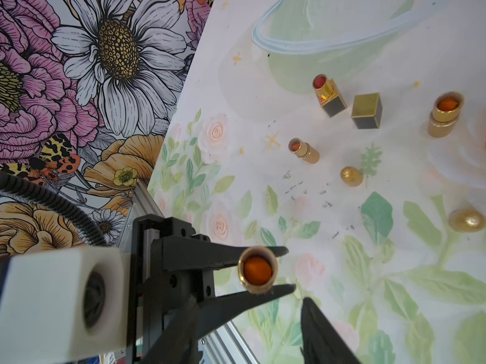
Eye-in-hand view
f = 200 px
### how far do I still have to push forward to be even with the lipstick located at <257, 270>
1.4 centimeters

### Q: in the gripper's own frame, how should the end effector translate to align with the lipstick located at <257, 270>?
Right 0.4 centimeters, then up 0.6 centimeters

